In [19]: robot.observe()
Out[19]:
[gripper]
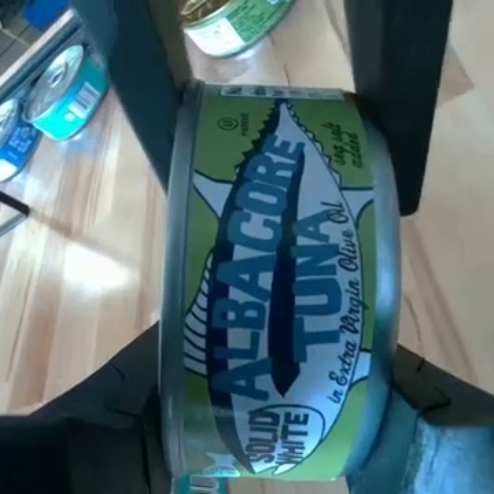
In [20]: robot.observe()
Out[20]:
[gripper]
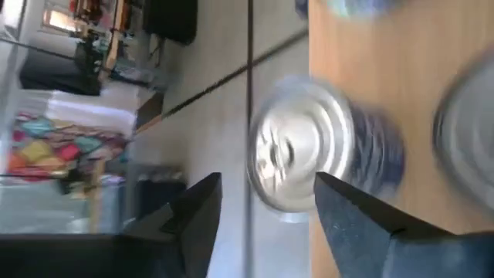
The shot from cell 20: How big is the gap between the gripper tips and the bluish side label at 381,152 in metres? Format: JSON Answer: {"result_m": 0.079}
